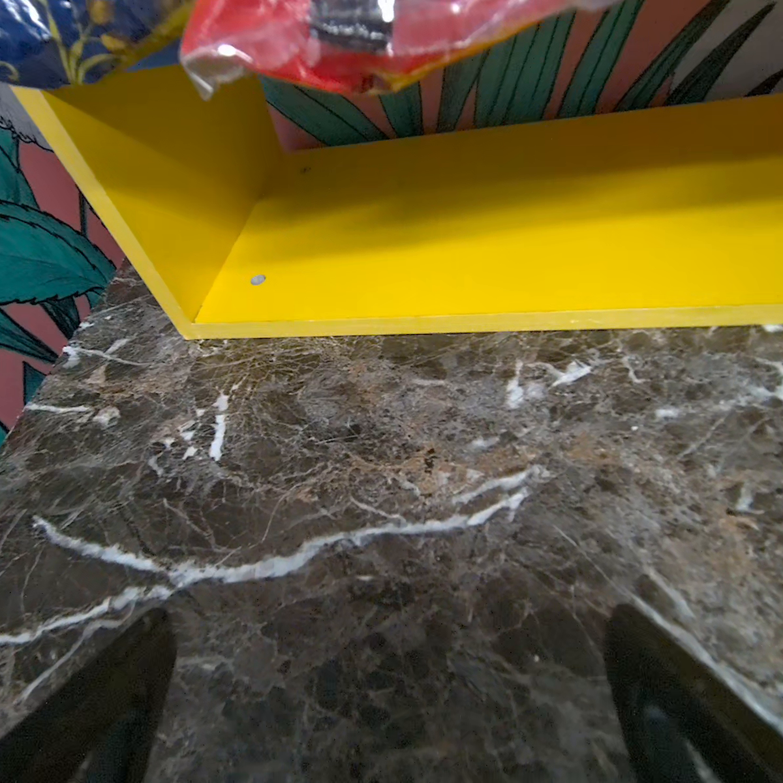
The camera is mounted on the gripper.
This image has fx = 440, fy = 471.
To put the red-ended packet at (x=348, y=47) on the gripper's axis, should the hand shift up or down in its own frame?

Up.

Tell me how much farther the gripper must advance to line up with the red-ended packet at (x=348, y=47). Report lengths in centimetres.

4.7 centimetres.

